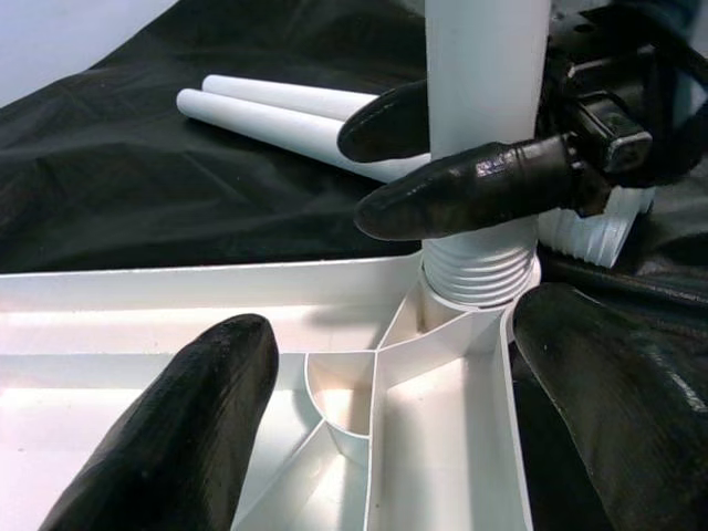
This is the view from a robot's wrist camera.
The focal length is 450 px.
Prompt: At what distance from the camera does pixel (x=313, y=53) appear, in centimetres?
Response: 39.9 cm

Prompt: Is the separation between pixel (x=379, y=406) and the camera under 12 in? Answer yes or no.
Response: yes

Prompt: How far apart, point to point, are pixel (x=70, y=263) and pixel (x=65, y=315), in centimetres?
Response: 4.5 cm

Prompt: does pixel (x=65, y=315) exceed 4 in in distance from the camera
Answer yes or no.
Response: yes

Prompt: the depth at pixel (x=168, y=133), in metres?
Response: 0.335 m

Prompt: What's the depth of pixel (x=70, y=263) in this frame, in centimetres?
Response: 25.8 cm

